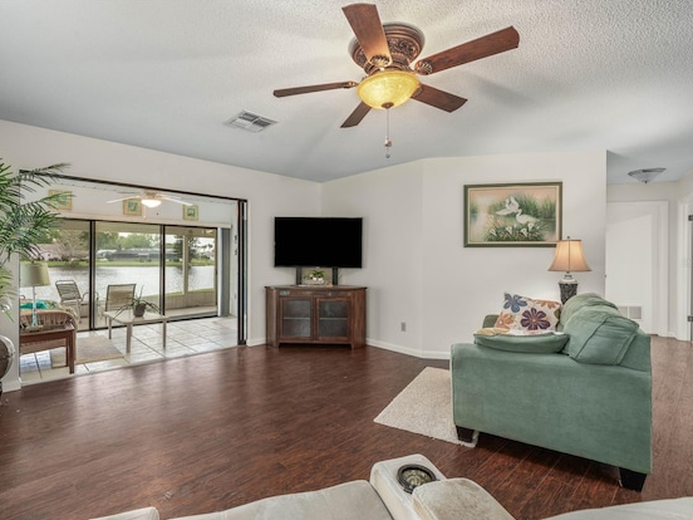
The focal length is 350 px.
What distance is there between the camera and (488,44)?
166cm

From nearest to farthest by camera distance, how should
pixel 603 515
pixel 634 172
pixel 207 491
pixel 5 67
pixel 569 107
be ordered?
pixel 603 515 → pixel 207 491 → pixel 5 67 → pixel 569 107 → pixel 634 172

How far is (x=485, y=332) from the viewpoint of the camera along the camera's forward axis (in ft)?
7.94

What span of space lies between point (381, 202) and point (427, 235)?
0.84 metres

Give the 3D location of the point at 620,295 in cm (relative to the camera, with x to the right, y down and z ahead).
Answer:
(438, 58, 589)

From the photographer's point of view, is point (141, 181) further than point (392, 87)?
Yes

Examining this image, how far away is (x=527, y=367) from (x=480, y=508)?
155cm

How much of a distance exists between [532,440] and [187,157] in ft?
14.0

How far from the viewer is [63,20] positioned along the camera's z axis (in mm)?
1721

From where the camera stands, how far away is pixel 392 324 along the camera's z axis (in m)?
4.65

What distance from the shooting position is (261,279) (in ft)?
16.1

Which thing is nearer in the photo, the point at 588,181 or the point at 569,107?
the point at 569,107

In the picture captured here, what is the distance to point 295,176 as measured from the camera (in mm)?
5150

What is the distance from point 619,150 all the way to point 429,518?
15.2 ft

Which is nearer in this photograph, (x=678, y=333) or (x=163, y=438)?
(x=163, y=438)

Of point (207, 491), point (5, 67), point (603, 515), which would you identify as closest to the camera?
point (603, 515)

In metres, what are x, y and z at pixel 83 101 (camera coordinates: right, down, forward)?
(-2.04, -1.23, 2.59)

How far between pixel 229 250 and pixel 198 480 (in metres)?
6.15

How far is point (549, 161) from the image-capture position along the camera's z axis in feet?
13.5

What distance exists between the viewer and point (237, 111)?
286 centimetres

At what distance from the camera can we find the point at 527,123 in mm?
3232

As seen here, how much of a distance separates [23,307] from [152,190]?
2.10 meters

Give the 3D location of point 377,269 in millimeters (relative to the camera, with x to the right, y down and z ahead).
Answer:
(410, 131, 4856)
